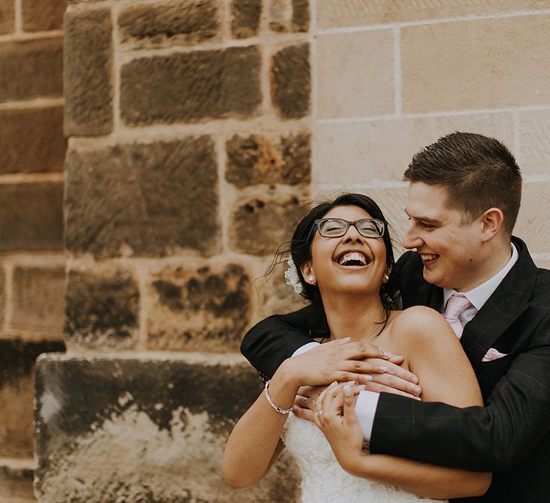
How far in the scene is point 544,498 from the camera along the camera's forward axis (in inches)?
76.4

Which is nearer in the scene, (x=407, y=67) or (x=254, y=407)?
(x=254, y=407)

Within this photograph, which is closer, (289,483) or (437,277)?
(437,277)

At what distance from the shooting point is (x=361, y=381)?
6.48 ft

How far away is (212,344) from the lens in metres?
3.13

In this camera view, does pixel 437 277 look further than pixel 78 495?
No

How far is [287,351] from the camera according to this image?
2.25 metres

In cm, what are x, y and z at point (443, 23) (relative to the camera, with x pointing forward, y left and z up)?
(299, -68, 93)

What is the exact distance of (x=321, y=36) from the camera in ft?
10.2

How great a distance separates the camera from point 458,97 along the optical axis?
2.98 meters

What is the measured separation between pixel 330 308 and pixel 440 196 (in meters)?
0.50

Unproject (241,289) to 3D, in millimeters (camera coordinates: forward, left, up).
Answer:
(3123, 144, -160)

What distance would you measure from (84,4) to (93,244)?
1.08 metres

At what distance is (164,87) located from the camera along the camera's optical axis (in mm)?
3203

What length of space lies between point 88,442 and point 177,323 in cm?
64

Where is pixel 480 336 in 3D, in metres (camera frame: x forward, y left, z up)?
(1.99, -0.56, -0.23)

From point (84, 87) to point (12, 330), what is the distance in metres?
1.53

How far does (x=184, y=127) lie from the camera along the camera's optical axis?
319 cm

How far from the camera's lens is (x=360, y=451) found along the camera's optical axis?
1.87m

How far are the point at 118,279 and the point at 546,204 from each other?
181 cm

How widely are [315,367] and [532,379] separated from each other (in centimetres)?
56
